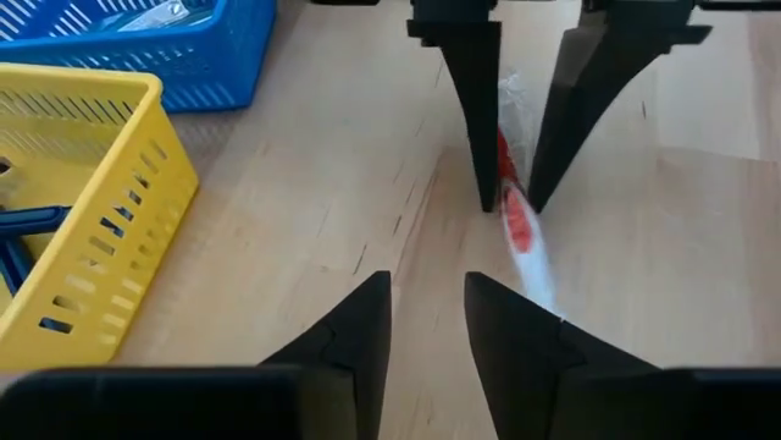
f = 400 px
### The gripper must shift which way to line up with the blue bin at [204, 56], left or right?
left

### Which way is the yellow bin at [61, 152] from the hand, and how far along each of the hand's axes?
7.0 inches left / 0.9 inches up / 4.0 inches forward

### How much does the wrist need to advance for the fingertips to be even with the blue bin at [204, 56]?
3.7 inches

### vertical distance from gripper axis to the blue bin at [204, 56] (gripper frame)?
2.6 inches up

